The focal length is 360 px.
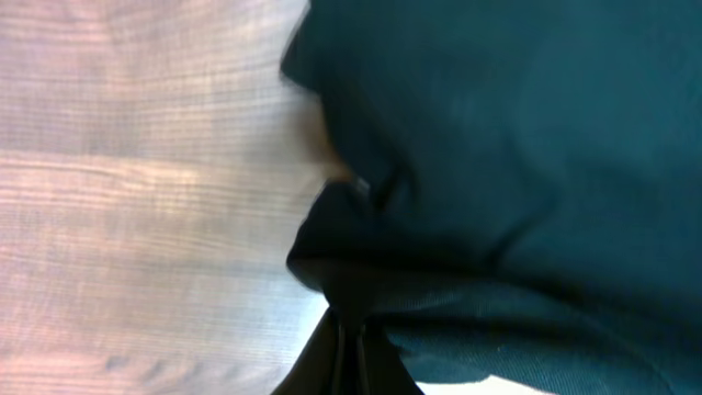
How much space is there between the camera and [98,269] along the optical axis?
0.258 m

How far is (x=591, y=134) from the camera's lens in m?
0.213

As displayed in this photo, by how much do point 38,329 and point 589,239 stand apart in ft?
1.333

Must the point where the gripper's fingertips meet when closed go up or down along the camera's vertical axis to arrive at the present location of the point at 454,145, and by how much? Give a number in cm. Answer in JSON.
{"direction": "up", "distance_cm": 6.6}

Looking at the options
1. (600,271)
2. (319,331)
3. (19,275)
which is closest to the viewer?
(319,331)

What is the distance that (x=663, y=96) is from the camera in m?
0.206

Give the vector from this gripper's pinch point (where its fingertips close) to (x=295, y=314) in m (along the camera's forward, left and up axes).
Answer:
(0.170, 0.041, -0.053)

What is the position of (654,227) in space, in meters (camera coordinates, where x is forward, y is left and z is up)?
(0.227, -0.194, -0.019)

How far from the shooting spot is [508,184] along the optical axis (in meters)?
0.222

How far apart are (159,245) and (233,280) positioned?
0.057 metres

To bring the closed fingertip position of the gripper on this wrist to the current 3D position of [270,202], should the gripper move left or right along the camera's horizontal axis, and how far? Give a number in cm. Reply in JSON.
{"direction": "left", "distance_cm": 5.4}

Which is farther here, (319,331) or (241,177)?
(241,177)

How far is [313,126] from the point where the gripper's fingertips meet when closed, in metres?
0.154

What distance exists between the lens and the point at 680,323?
24.1 cm

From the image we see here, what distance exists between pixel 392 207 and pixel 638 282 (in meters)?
0.173

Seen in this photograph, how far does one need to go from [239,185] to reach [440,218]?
0.134 metres

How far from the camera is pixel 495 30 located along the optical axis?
0.656 feet

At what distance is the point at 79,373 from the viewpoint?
285 millimetres

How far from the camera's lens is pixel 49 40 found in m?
0.214

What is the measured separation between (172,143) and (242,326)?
0.142m

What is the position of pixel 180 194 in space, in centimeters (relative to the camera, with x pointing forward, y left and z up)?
(24.0, 11.6, 0.2)

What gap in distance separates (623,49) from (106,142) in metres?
0.320

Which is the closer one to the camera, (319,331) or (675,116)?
(319,331)

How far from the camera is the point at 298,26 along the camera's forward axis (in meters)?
0.210

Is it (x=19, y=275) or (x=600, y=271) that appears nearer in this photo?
(x=600, y=271)

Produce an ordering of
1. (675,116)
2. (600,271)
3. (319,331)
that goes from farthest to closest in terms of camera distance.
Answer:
(600,271)
(675,116)
(319,331)

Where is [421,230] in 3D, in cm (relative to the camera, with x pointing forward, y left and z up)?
(23.2, -4.5, -2.1)
